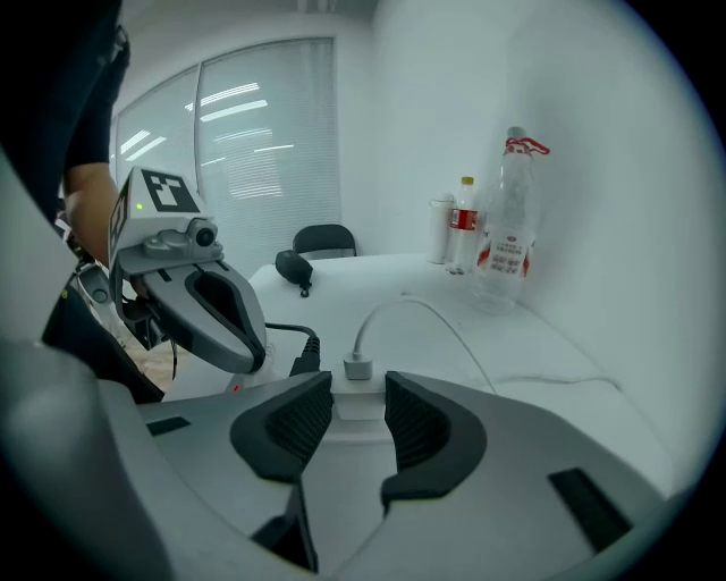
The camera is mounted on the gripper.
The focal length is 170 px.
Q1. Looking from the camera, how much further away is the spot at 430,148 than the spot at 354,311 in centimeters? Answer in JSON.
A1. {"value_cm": 15.0}

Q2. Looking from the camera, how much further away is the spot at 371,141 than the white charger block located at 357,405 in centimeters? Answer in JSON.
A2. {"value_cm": 89.5}

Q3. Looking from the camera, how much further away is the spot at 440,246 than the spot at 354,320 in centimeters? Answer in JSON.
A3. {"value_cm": 19.5}

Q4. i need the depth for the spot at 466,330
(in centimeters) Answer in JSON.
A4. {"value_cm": 24.4}

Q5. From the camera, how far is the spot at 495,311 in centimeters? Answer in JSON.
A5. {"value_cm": 27.0}

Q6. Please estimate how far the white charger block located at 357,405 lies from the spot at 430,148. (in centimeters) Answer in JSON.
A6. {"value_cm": 68.6}

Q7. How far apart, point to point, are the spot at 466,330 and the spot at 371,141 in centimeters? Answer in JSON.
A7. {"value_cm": 135.2}

